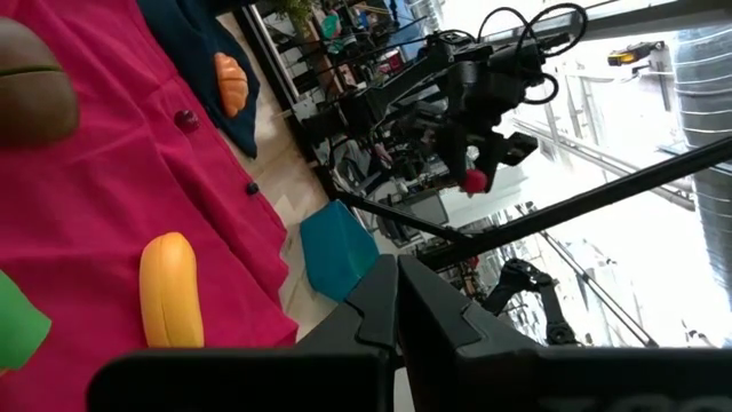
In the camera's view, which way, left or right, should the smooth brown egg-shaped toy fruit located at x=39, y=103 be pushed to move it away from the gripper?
Left.

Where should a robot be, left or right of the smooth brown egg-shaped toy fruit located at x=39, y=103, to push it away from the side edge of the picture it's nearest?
Left.

